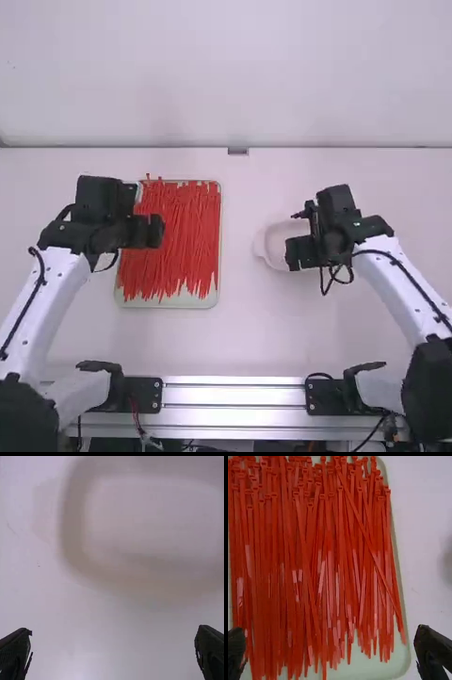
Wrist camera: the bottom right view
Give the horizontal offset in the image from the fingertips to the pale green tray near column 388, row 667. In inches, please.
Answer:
Right 3.6 in
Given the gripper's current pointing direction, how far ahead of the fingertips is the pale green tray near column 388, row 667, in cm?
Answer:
11.9 cm
